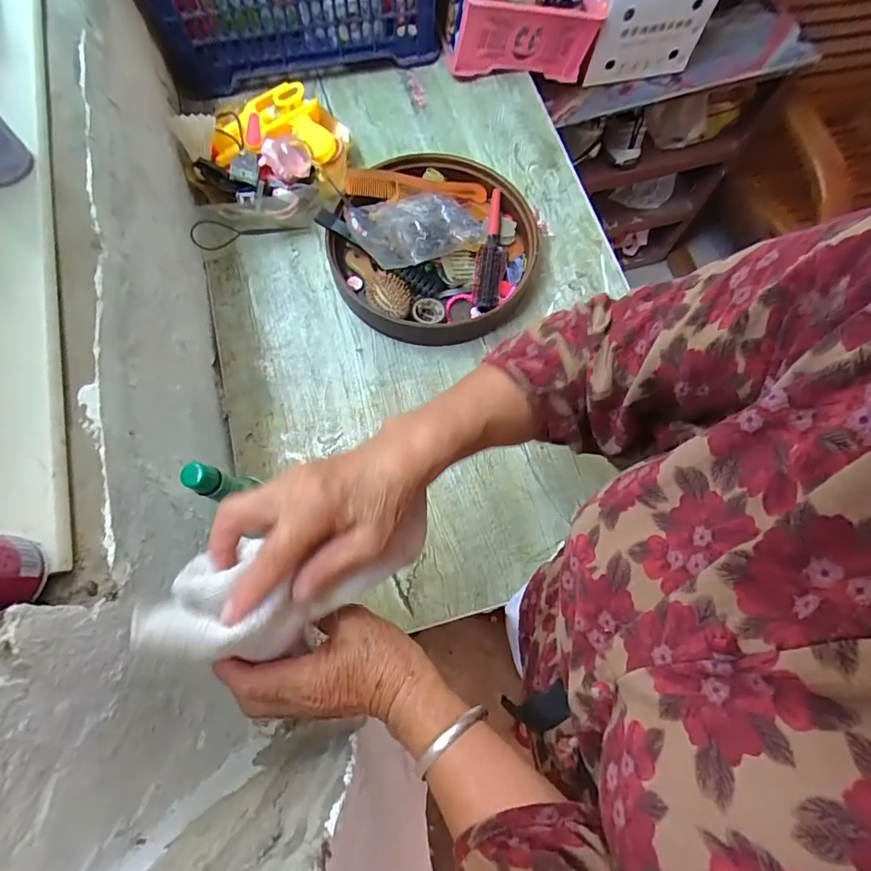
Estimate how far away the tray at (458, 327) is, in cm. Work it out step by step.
Endpoints: (325, 248), (541, 248)
Physical span ≈ 31.2 cm
Span in pixels = 541 − 325 = 216 px
Focal length ≈ 460 px
Distance from the camera = focal length × physical span / span in pixels = 460 × 31.2 / 216 = 66.4 cm
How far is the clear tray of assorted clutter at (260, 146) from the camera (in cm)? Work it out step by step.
Endpoints: (173, 134), (350, 134)
Physical span ≈ 26.5 cm
Span in pixels = 350 − 173 = 177 px
Distance from the camera = focal length × physical span / span in pixels = 460 × 26.5 / 177 = 68.9 cm
